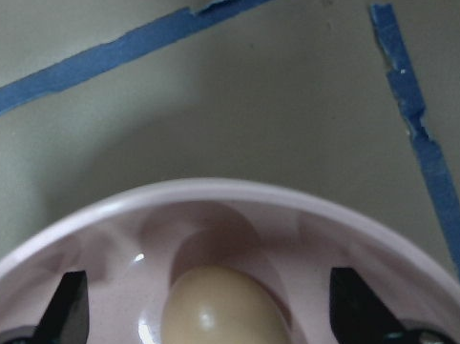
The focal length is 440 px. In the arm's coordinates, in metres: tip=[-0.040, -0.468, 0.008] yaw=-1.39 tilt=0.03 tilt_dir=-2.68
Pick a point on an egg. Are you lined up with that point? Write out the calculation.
Egg: pixel (219, 313)
Spot straight below the gripper: (205, 286)
Error right in the picture ≈ 0.003 m
Error up in the picture ≈ 0.000 m
Picture right, in the arm's axes = (cos(yaw), sin(yaw)) = (cos(-1.39), sin(-1.39)) = (0.180, -0.984)
Picture up, in the arm's axes = (-sin(yaw), cos(yaw)) = (0.984, 0.180)
Move = error right · picture right + error up · picture up = 0.003 · (0.180, -0.984) + 0.000 · (0.984, 0.180) = (0.001, -0.003) m
Target = tip + move = (-0.040, -0.468) + (0.001, -0.003) = (-0.039, -0.471) m
Length of the move = √(0.001² + (-0.003)²) = 0.003 m
Lined up (within 0.02 m)? 0.003 < 0.02, so yes
